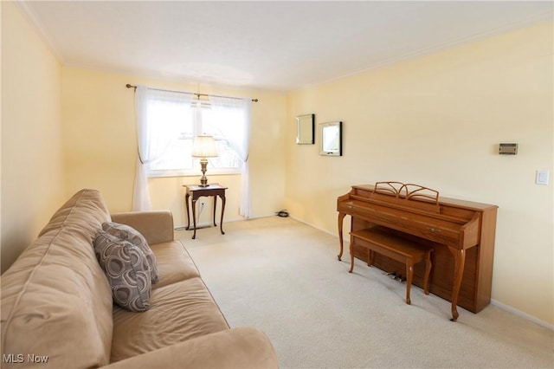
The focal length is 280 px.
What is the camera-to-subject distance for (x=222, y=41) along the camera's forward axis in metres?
2.68

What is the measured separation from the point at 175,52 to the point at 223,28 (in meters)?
0.88

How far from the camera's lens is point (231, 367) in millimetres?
886

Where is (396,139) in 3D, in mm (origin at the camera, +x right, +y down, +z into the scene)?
(1356, -514, 3219)

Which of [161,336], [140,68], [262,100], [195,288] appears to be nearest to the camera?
[161,336]

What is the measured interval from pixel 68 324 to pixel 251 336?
1.81 feet

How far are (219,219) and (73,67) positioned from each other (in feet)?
9.51

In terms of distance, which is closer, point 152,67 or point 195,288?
point 195,288

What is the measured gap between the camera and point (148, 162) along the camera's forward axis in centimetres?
412

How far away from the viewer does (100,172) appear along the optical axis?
12.8 ft

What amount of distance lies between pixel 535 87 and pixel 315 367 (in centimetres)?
257

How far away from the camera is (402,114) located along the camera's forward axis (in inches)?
124

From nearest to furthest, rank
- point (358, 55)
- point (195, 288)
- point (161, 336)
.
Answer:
point (161, 336) < point (195, 288) < point (358, 55)

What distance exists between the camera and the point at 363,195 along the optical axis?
317cm

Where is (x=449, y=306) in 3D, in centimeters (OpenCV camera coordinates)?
(146, 103, 241)

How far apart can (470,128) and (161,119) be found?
3800mm

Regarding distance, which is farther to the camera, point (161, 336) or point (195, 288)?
point (195, 288)

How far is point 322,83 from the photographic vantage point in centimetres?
428

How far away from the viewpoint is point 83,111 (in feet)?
12.2

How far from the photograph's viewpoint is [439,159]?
2.79 m

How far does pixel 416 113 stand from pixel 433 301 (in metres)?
1.84

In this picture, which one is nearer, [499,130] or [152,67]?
[499,130]

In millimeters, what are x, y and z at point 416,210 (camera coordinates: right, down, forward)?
(1262, 238, 2568)
